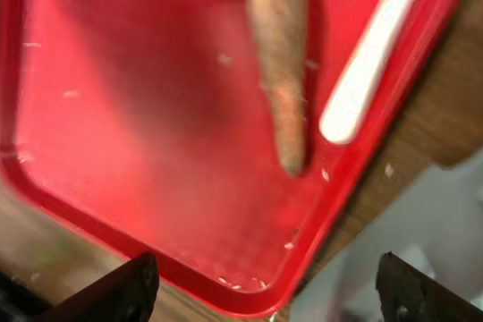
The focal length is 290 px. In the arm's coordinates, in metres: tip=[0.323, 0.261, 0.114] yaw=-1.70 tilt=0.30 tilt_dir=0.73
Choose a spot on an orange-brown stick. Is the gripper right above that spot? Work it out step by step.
Orange-brown stick: at (283, 81)
Going straight down, the gripper lands at: (305, 170)
Gap right in the picture ≈ -0.014 m
Gap up in the picture ≈ 0.062 m
Picture right, in the arm's axes = (cos(yaw), sin(yaw)) = (cos(-1.70), sin(-1.70)) = (-0.129, -0.992)
Picture up, in the arm's axes = (-sin(yaw), cos(yaw)) = (0.992, -0.129)
Move = gap right × picture right + gap up × picture up = -0.014 × (-0.129, -0.992) + 0.062 × (0.992, -0.129) = (0.063, 0.006) m
Goal = tip + move = (0.323, 0.261) + (0.063, 0.006) = (0.386, 0.267) m
Length of the move = √(0.063² + 0.006²) = 0.063 m
Lined up (within 0.02 m)? 0.063 ≥ 0.02, so no
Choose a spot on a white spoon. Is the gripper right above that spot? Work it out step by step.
White spoon: at (364, 72)
Going straight down, the gripper lands at: (305, 170)
Gap right in the picture ≈ 0.034 m
Gap up in the picture ≈ 0.067 m
Picture right, in the arm's axes = (cos(yaw), sin(yaw)) = (cos(-1.70), sin(-1.70)) = (-0.129, -0.992)
Picture up, in the arm's axes = (-sin(yaw), cos(yaw)) = (0.992, -0.129)
Move = gap right × picture right + gap up × picture up = 0.034 × (-0.129, -0.992) + 0.067 × (0.992, -0.129) = (0.062, -0.042) m
Goal = tip + move = (0.323, 0.261) + (0.062, -0.042) = (0.385, 0.219) m
Length of the move = √(0.062² + (-0.042)²) = 0.075 m
Lined up (within 0.02 m)? 0.075 ≥ 0.02, so no
